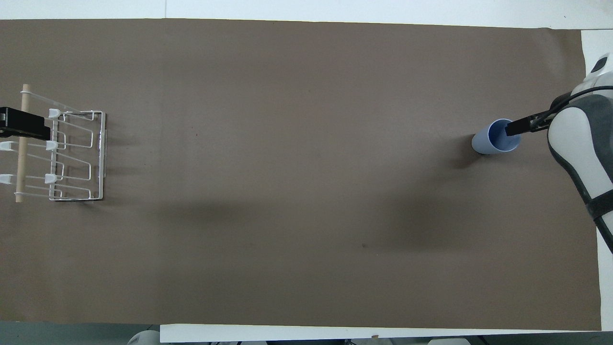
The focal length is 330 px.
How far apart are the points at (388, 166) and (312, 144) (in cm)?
20.6
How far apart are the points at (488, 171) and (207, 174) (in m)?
0.734
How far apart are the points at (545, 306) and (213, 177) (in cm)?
90.4
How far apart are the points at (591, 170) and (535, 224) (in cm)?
50.6
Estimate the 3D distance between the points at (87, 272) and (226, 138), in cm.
48.3
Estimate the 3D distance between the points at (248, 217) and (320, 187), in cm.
20.2
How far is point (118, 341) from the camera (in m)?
1.553
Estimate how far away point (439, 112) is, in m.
0.871
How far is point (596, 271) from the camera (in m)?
0.836
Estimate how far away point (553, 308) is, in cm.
81.9
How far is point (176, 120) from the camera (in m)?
0.861
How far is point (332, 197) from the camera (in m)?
0.844
